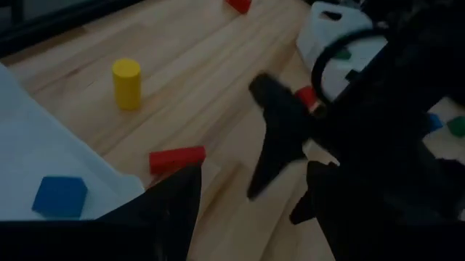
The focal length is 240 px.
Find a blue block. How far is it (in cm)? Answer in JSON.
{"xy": [62, 193], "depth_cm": 20.7}
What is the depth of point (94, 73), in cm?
31.2
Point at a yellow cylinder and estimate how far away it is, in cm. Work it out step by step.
Location: (126, 67)
Endpoints: (114, 84), (140, 84)
Size in the image = 140 - 114 = 26 px
Physical size ≈ 2.8 cm
Distance = focal length · physical size / size in the image = 240 · 2.8 / 26 = 25.8 cm
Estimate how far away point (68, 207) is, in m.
0.21
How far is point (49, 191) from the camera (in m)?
0.20
